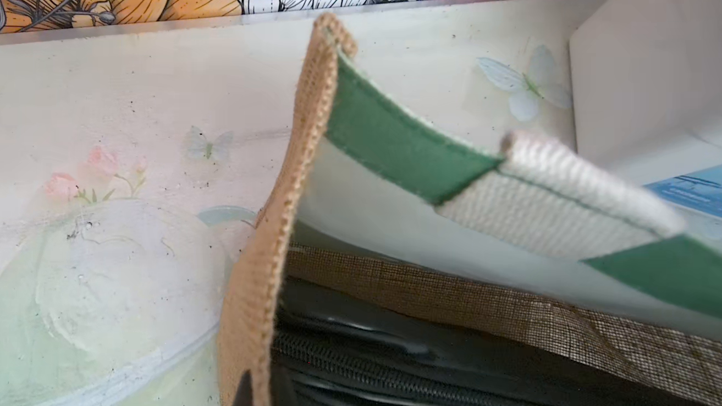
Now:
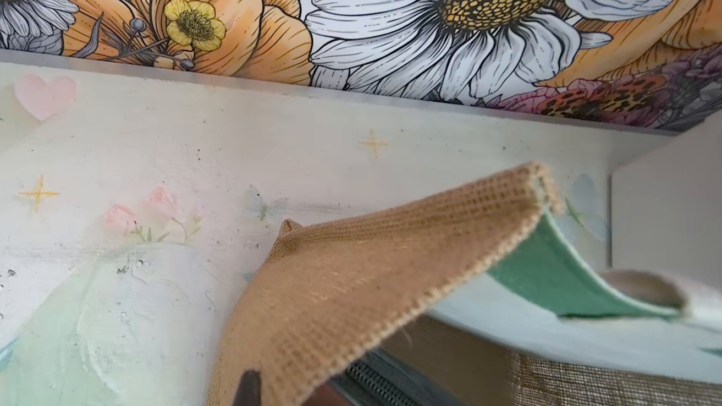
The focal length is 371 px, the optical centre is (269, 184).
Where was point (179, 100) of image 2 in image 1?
[102, 56]
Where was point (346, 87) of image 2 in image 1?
[281, 7]
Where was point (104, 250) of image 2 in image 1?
[50, 219]
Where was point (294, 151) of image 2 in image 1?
[232, 83]
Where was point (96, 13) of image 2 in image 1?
out of view
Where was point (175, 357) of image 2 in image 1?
[140, 307]
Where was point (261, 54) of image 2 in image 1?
out of view
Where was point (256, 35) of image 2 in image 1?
out of view
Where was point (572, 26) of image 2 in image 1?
out of view
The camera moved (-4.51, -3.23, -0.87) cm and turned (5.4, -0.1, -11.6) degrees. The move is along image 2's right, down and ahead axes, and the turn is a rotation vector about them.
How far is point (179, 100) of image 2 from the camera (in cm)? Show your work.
Match in image 1: (102, 56)
Lens distortion: small, but non-square pixels can throw off triangulation
Depth ≈ 37.6 cm
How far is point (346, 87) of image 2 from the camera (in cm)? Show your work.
Match in image 1: (281, 7)
Lens distortion: small, but non-square pixels can throw off triangulation
Depth ≈ 44.8 cm
